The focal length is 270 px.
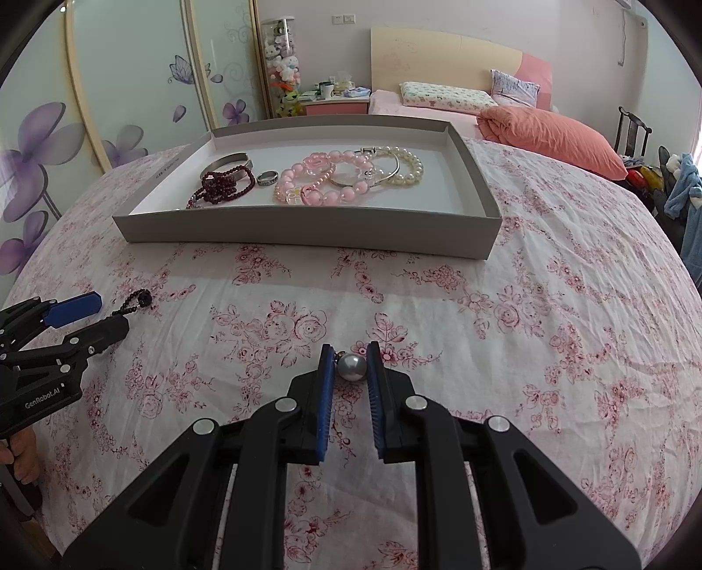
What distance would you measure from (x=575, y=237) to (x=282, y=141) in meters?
0.346

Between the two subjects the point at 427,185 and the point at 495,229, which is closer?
the point at 495,229

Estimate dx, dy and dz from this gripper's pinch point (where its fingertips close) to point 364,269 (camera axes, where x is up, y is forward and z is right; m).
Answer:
(0.046, 0.035, 0.007)

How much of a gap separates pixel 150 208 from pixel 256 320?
0.213 meters

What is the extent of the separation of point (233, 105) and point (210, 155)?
1596 millimetres

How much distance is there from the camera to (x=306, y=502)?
3.34 inches

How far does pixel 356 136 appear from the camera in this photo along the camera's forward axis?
11.42 inches

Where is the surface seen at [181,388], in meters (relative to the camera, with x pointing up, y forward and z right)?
(-0.056, 0.117, -0.091)

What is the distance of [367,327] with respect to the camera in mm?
139

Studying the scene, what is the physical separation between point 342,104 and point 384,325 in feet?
6.225

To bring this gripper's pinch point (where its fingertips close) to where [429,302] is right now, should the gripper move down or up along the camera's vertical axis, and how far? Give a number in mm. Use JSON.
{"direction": "up", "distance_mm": 27}

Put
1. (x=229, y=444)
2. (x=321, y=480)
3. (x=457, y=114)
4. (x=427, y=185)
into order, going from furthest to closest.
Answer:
1. (x=457, y=114)
2. (x=427, y=185)
3. (x=321, y=480)
4. (x=229, y=444)

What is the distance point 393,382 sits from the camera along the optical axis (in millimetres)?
85

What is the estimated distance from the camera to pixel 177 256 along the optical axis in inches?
7.24

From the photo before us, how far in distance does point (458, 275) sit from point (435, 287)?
0.064ft

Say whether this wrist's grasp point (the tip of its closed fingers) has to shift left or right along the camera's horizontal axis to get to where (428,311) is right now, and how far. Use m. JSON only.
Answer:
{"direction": "right", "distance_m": 0.041}

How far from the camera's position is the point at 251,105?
63.23 inches

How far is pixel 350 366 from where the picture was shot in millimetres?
116

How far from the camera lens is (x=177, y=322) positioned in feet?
0.475

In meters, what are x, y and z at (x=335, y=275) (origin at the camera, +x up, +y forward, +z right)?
(0.006, 0.163, -0.009)

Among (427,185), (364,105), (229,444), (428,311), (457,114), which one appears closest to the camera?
(229,444)

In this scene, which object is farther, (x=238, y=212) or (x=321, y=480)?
(x=238, y=212)

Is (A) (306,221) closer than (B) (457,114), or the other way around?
(A) (306,221)

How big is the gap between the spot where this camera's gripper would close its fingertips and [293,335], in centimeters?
3.4

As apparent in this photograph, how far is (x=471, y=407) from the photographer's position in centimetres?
10.8

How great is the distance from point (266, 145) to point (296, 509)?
36.0 cm

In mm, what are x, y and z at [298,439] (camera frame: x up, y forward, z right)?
(-41, 62, -14)
